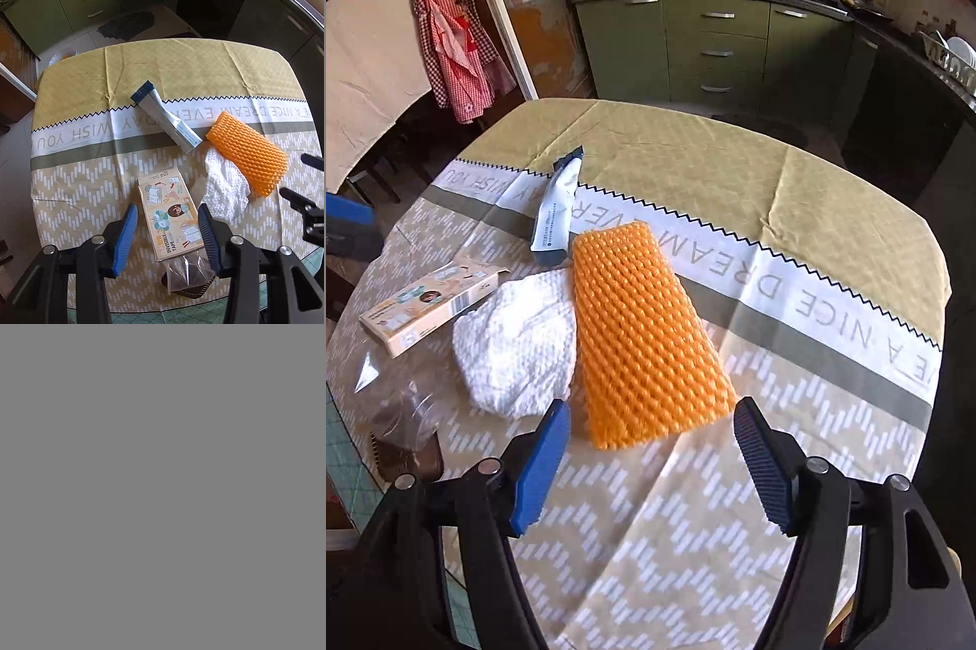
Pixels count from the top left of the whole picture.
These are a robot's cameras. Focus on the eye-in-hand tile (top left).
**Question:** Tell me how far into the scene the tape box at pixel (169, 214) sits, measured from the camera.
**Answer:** Close to 18.1 centimeters.

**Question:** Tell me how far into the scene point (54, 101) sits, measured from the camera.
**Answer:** Close to 25.2 centimeters.

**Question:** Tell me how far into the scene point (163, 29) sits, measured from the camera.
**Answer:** Close to 114.5 centimeters.

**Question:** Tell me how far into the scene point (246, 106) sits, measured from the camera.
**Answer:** Close to 25.9 centimeters.

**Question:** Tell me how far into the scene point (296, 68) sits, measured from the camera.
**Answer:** Close to 52.3 centimeters.

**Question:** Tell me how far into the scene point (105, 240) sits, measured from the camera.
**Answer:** Close to 7.7 centimeters.

